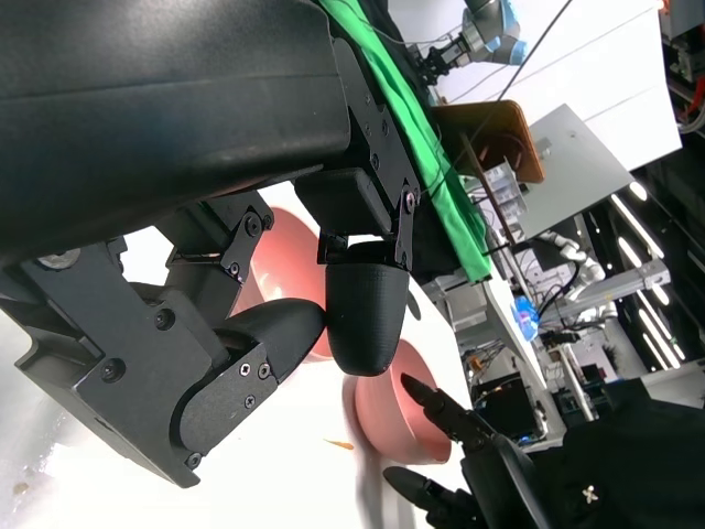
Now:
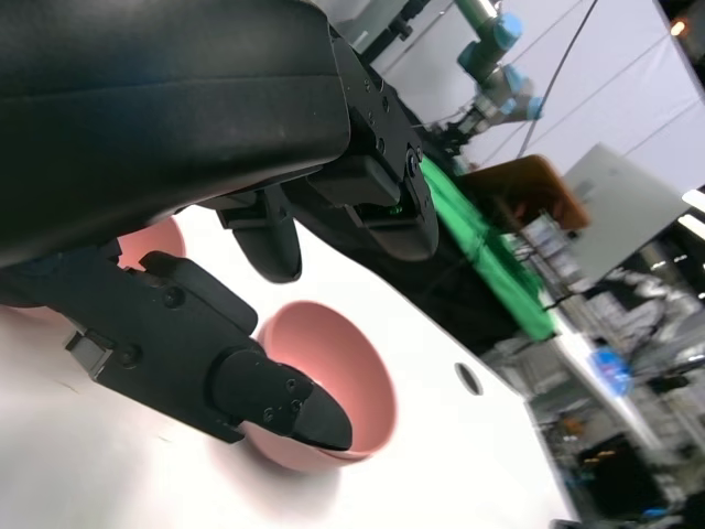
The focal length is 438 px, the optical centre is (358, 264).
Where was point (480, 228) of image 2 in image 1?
[443, 164]
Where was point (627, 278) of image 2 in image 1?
[557, 238]
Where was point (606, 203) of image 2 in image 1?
[559, 164]
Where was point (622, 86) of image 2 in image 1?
[600, 51]
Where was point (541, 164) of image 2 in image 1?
[514, 111]
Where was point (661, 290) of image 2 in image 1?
[582, 255]
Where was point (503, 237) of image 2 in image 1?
[460, 178]
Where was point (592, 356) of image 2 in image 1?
[513, 303]
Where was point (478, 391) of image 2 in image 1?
[419, 317]
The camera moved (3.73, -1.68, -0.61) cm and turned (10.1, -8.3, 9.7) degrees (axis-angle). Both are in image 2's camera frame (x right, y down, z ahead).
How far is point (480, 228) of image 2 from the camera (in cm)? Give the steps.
Same point in image 1: (443, 164)
Lens distortion: small
With the camera's turn undone = (443, 164) rotated by (-10.1, 8.3, -9.7) degrees = (496, 222)
Shift in x = 496 - 480 = 16 px
Pixels from centre = 496 - 358 = 138 px
Depth = (focal length * move right - pixels from centre * move ahead) / shift = (438 * 3.73 - 138 * (-0.61)) / 16 = (1633.74 - (-84.18)) / 16 = 1717.92 / 16 = 107.4 cm
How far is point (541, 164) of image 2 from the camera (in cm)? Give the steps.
Same point in image 1: (514, 111)
Lens distortion: small
With the camera's turn undone = (514, 111) rotated by (-10.1, 8.3, -9.7) degrees = (557, 158)
Shift in x = 557 - 541 = 16 px
Pixels from centre = 557 - 358 = 199 px
Depth = (focal length * move right - pixels from centre * move ahead) / shift = (438 * 3.73 - 199 * (-0.61)) / 16 = (1633.74 - (-121.39)) / 16 = 1755.13 / 16 = 109.7 cm
